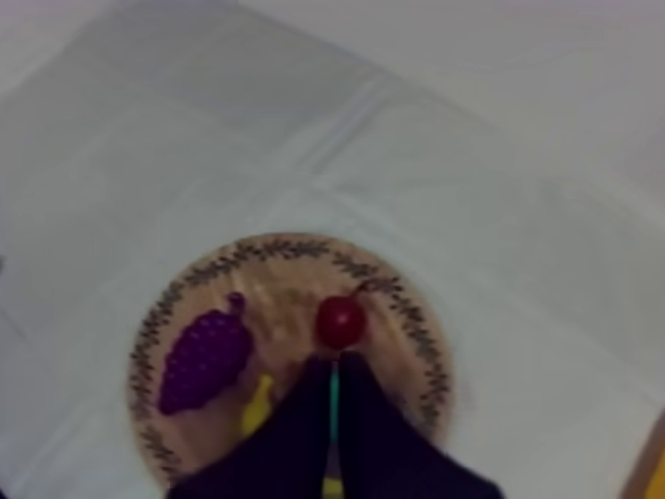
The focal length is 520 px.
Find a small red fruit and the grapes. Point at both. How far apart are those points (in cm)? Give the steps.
Small red fruit: at (340, 320), depth: about 44.8 cm
Grapes: at (206, 362), depth: about 42.8 cm
Difference across the image: about 12.2 cm
Depth difference = 44.8 - 42.8 = 2.0 cm
Distance = sqrt(difference across the image^2 + depth difference^2) = sqrt(12.2^2 + 2.0^2) = 12.4 cm
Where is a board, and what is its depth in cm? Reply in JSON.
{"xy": [292, 271], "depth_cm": 50.8}
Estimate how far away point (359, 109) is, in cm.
58.7
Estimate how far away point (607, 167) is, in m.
0.547
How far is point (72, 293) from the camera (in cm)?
51.0
